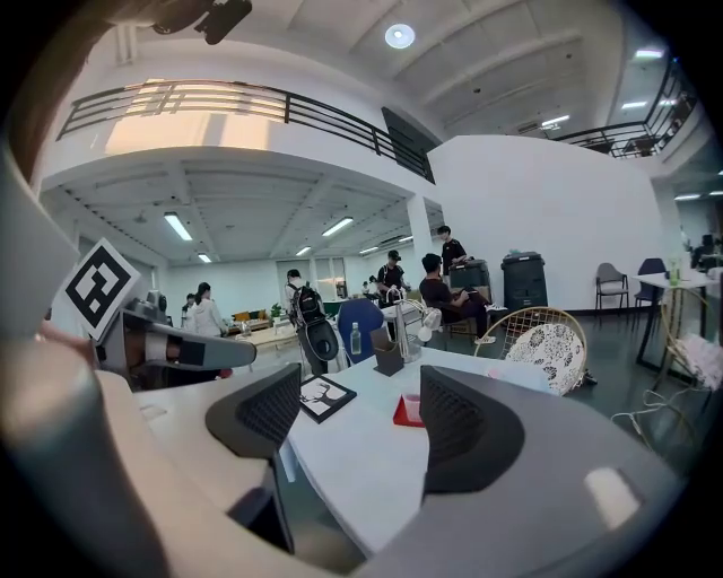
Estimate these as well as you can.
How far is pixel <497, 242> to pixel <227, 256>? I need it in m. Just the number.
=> 6.709
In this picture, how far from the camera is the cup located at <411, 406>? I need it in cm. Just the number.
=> 33.2
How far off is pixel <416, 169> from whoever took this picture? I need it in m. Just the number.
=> 3.051
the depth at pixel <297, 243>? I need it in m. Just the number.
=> 4.998
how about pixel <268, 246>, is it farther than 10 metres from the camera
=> no
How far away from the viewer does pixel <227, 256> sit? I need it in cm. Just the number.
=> 450.7
